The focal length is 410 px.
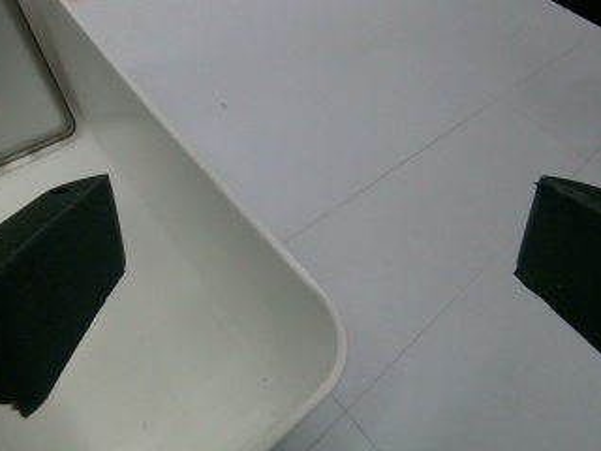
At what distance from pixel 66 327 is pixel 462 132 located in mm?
337

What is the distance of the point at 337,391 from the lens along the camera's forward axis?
0.679ft

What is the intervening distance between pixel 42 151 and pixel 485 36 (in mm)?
437

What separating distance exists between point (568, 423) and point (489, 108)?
0.260m

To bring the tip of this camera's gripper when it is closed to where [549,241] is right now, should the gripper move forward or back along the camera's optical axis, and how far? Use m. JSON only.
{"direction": "back", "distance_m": 0.025}

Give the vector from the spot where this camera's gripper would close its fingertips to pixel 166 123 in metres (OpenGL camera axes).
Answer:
(-0.057, 0.037, -0.055)

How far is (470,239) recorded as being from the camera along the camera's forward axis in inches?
10.96

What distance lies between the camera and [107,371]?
0.633 feet

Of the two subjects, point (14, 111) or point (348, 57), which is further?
point (348, 57)

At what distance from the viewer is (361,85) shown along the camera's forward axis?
0.354 m

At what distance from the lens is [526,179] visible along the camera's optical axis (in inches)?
12.69

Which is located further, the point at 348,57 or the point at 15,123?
the point at 348,57

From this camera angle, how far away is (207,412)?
0.624ft

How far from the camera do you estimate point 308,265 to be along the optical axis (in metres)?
0.246

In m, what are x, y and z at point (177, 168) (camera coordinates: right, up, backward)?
(-0.052, 0.024, -0.173)

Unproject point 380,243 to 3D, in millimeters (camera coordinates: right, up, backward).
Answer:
(51, -11, -263)

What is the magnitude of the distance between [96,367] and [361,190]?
0.192m

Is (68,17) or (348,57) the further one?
(348,57)

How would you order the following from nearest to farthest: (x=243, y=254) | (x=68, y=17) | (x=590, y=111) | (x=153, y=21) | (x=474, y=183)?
(x=243, y=254) < (x=68, y=17) < (x=474, y=183) < (x=153, y=21) < (x=590, y=111)

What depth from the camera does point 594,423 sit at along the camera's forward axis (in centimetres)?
22.1

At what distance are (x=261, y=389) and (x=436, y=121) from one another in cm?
25.9

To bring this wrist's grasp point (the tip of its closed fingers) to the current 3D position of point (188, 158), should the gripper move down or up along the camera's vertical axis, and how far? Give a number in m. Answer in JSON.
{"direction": "up", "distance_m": 0.021}

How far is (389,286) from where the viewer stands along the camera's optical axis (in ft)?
0.810

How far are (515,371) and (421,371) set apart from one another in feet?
0.186

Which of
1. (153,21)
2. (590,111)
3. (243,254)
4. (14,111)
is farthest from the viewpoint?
(590,111)

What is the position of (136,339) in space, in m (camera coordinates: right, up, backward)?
(-0.083, -0.057, -0.203)

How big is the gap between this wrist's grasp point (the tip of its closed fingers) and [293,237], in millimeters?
148
